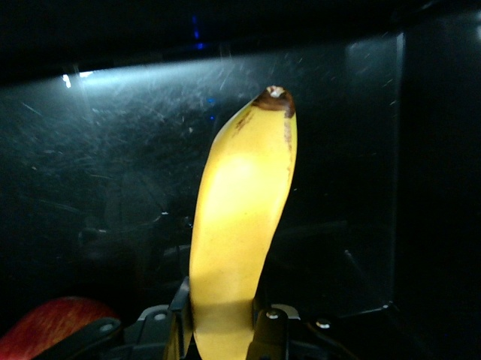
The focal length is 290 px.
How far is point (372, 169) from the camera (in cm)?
19.8
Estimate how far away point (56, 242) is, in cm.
19.6
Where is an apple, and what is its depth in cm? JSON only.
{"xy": [61, 316], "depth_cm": 18.1}
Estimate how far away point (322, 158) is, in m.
0.193
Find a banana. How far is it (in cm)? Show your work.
Location: (246, 181)
Opposite edges: (195, 211), (274, 231)
Span in pixels = √((274 − 195)² + (231 − 211)²) = 81 px
Physical span ≈ 3.4 cm
Depth = focal length × physical span / span in pixels = 290 × 3.4 / 81 = 12.2 cm
